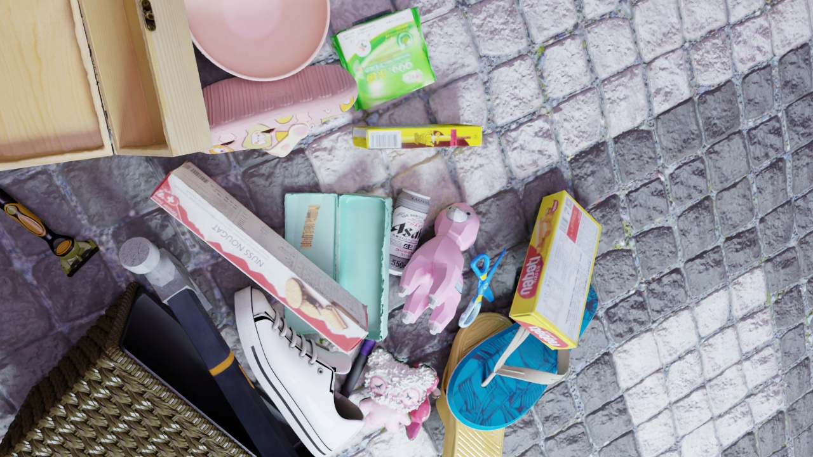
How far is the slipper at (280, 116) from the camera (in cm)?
64.8
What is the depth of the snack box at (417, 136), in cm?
71.6
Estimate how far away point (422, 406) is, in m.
0.782
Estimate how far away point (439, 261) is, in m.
0.722
